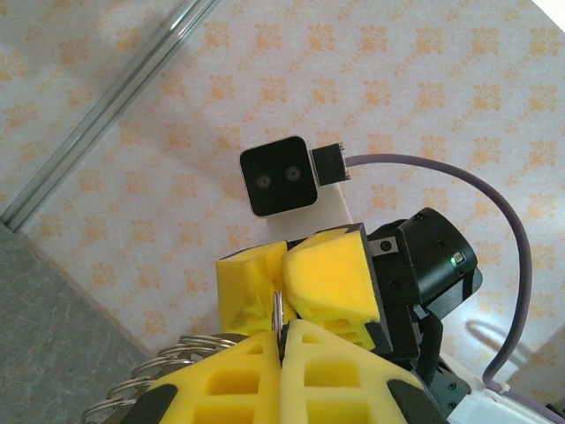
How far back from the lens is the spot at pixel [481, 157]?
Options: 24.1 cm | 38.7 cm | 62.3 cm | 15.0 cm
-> 62.3 cm
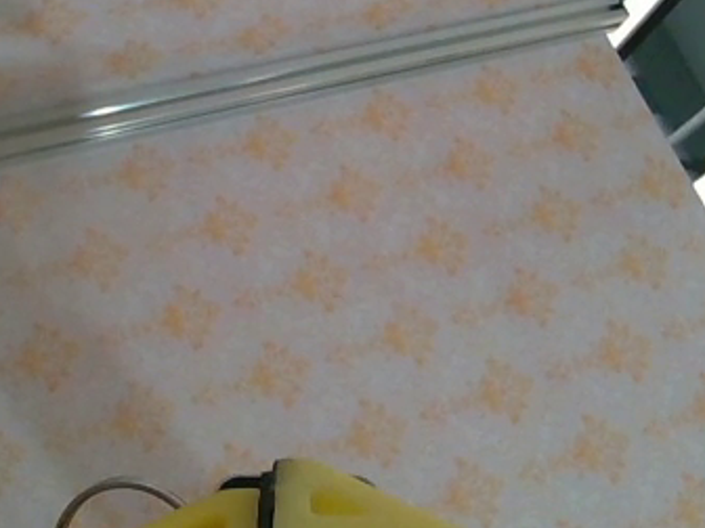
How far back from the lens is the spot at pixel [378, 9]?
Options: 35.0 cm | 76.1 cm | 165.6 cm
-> 76.1 cm
